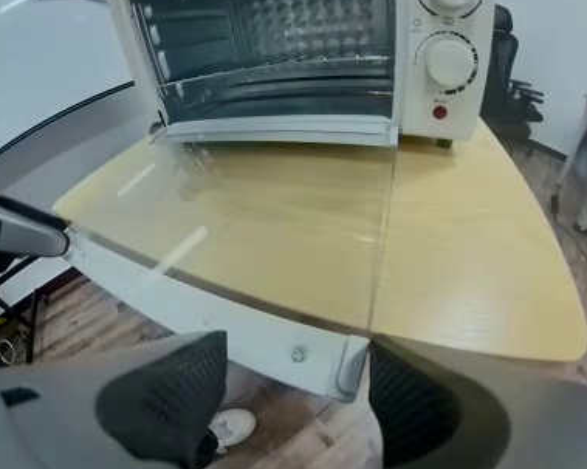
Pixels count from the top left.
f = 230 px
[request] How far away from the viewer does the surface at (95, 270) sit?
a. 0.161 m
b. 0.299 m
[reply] a. 0.161 m
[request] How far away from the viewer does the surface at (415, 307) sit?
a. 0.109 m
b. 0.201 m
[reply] a. 0.109 m
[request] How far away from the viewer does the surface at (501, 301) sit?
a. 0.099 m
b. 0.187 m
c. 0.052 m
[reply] a. 0.099 m
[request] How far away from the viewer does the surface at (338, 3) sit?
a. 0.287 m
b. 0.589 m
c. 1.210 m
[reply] a. 0.287 m
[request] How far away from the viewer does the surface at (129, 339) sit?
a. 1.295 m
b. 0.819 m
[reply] b. 0.819 m
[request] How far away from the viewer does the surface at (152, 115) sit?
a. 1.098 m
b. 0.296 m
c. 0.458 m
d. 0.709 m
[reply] b. 0.296 m
